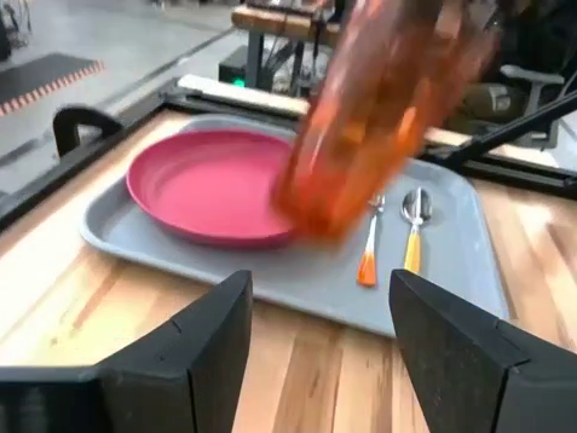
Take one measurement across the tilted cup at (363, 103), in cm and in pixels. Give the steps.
True span ≈ 7.4 cm
Endpoints: (325, 77), (422, 144)
Span in pixels = √((422 − 325)² + (144 − 77)²) = 118 px
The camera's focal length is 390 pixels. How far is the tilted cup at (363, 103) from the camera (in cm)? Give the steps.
Distance from the camera = focal length × true span / span in pixels = 390 × 7.4 / 118 = 24.5 cm
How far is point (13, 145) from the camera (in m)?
2.117
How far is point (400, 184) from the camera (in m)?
0.595
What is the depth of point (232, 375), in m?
0.081
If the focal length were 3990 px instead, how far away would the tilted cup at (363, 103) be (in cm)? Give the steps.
Distance from the camera = focal length × true span / span in pixels = 3990 × 7.4 / 118 = 250.2 cm
